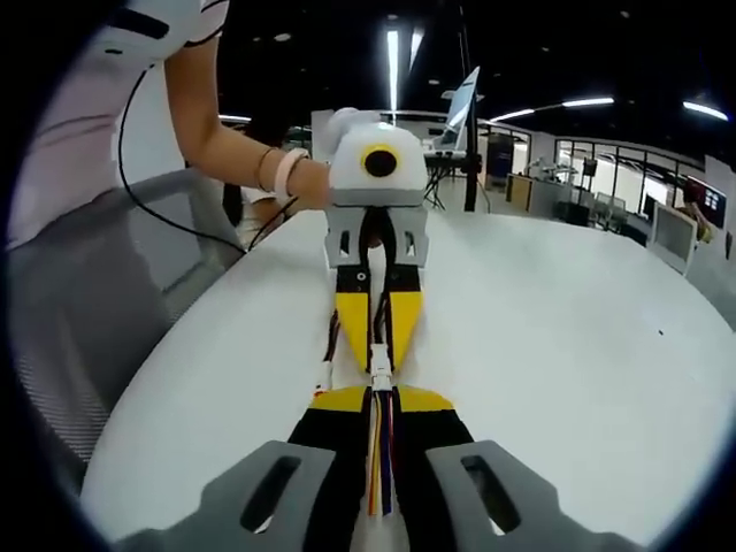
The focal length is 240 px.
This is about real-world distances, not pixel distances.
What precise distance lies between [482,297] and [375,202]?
0.486ft

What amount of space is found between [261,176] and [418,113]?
20.310 feet

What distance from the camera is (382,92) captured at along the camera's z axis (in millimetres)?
4110

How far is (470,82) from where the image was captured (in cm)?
45.1

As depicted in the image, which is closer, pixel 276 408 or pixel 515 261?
pixel 276 408

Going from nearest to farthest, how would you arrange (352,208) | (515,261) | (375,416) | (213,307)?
(375,416) < (352,208) < (213,307) < (515,261)

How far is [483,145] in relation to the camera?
459.7 centimetres

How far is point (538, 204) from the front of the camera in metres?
3.795

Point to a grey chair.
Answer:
(104,299)

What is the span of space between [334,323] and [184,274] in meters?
0.219

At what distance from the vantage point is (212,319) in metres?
0.208

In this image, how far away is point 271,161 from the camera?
0.828 ft

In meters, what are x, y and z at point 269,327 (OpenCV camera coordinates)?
(-0.095, 0.042, 0.202)

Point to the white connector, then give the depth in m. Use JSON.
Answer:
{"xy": [380, 370], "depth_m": 0.130}

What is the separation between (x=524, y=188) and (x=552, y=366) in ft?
16.460

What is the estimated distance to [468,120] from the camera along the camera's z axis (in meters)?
0.559

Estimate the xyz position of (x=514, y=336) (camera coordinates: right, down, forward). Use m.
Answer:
(0.122, 0.049, 0.185)

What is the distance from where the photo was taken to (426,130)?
16.688 feet
